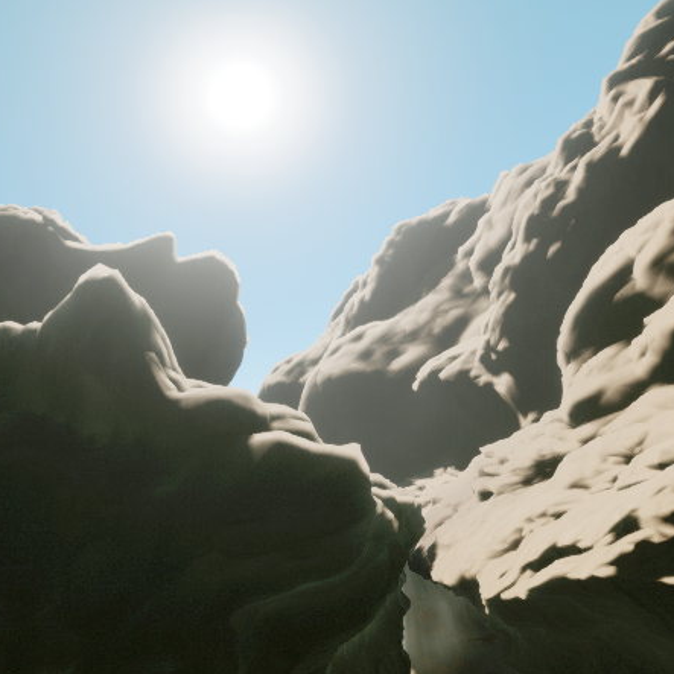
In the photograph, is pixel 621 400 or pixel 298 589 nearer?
pixel 298 589

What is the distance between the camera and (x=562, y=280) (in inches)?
1828

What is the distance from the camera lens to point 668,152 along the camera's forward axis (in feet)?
127

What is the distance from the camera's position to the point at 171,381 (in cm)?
923

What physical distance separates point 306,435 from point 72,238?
43246 millimetres

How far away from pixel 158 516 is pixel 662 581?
36.9 ft

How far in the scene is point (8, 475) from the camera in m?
7.70

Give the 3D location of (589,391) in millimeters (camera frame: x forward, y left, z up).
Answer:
(26921, -14045, -3004)

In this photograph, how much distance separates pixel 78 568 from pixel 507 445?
29.8 meters

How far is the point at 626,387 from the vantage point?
24797 millimetres

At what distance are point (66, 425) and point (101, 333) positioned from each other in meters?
1.92

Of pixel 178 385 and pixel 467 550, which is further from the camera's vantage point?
pixel 467 550

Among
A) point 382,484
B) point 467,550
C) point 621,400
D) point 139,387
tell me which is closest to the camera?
point 139,387

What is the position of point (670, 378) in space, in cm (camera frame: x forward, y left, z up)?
(2242, -1551, -188)

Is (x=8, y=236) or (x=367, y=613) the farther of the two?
(x=8, y=236)

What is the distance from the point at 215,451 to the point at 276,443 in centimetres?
130

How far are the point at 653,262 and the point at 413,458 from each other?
45.5m

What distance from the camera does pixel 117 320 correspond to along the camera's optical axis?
27.0ft

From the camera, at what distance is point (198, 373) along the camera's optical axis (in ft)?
143

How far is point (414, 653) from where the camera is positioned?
43589mm

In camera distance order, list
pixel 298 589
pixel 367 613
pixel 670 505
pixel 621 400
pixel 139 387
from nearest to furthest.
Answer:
pixel 139 387, pixel 298 589, pixel 367 613, pixel 670 505, pixel 621 400

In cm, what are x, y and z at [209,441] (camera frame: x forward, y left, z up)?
(825, 212, -173)

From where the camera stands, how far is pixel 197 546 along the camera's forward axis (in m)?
7.29
